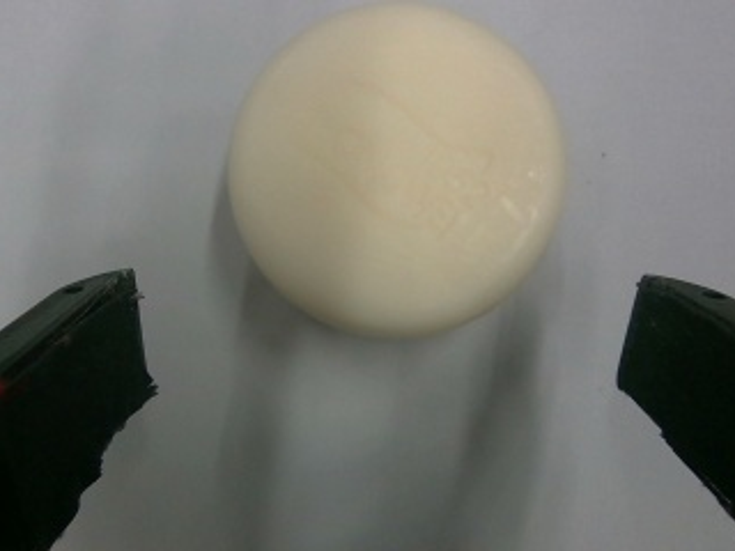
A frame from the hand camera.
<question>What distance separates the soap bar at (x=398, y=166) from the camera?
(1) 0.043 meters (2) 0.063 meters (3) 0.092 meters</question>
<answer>3</answer>
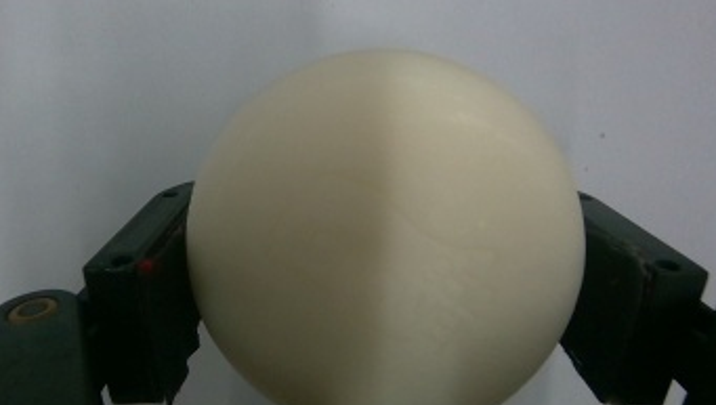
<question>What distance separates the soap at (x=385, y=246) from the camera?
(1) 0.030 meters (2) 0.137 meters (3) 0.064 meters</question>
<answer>3</answer>
